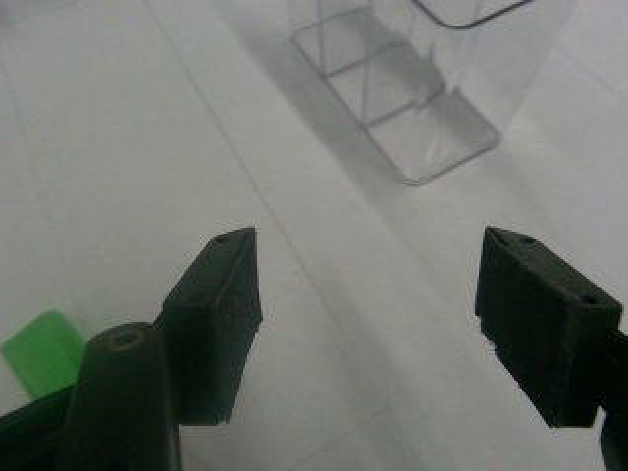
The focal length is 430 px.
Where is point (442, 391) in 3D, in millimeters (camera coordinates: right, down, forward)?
(49, 60, 161)

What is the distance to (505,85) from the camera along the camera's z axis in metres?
0.166

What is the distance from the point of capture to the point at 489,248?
0.308 feet

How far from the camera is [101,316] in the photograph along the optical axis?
0.183m

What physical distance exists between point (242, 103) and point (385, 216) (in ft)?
0.337

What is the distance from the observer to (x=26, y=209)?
0.211m

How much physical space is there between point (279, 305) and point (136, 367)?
0.393 feet

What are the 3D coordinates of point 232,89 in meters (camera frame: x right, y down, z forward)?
(-0.045, -0.081, 0.239)

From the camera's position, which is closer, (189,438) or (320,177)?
(189,438)

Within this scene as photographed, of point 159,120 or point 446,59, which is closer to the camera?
point 446,59

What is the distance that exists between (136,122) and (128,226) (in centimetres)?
6.5

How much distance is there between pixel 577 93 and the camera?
0.225 meters

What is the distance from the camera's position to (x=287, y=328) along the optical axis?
0.176 m

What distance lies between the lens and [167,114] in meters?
0.234

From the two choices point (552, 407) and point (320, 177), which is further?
point (320, 177)

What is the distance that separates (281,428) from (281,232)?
0.082m

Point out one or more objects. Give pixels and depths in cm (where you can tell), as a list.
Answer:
- clear divided box (417, 89)
- green marker (42, 352): 16.3 cm

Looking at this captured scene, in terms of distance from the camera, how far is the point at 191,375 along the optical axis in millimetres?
72
